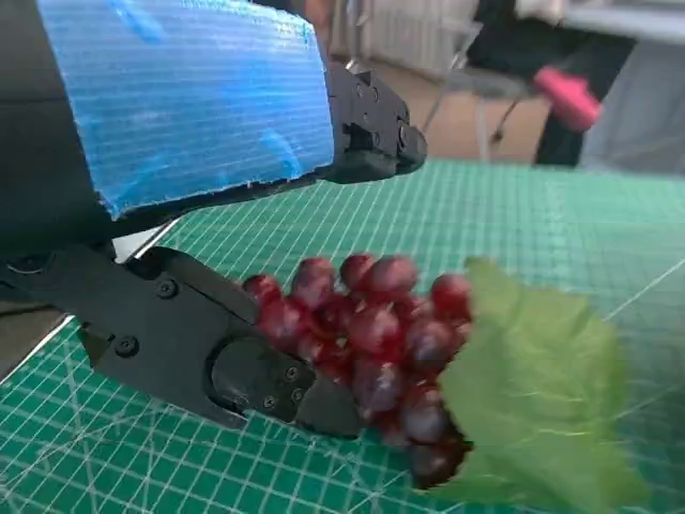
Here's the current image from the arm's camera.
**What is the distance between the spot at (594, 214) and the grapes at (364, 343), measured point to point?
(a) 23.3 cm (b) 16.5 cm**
(a) 23.3 cm

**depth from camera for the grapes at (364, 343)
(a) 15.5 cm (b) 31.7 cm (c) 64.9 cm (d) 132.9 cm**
(a) 15.5 cm

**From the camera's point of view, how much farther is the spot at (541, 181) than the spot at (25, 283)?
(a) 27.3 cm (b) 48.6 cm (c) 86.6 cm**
(a) 27.3 cm

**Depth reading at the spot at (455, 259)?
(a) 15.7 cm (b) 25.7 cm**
(b) 25.7 cm

